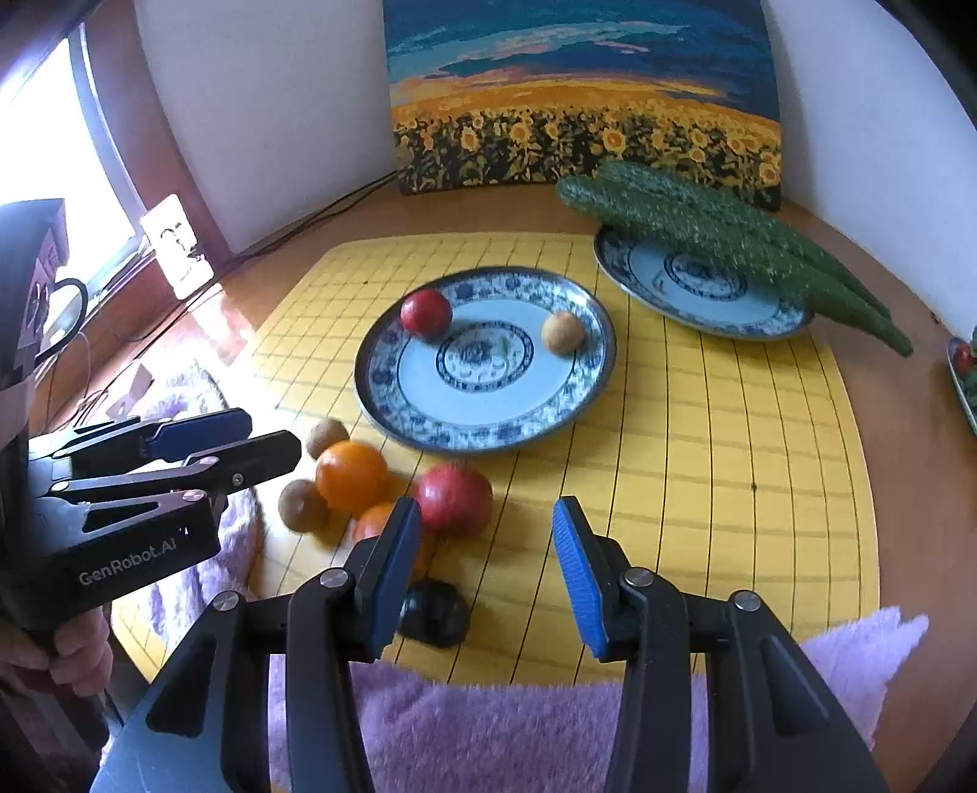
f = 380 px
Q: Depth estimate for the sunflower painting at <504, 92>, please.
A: 0.325 metres, roughly.
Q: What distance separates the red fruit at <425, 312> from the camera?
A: The red fruit at <425, 312> sits about 0.211 metres away.
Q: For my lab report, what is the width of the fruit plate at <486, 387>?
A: 0.145 metres
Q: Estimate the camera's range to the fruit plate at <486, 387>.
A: 0.200 metres, roughly.
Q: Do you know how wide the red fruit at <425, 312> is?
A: About 0.030 metres across.
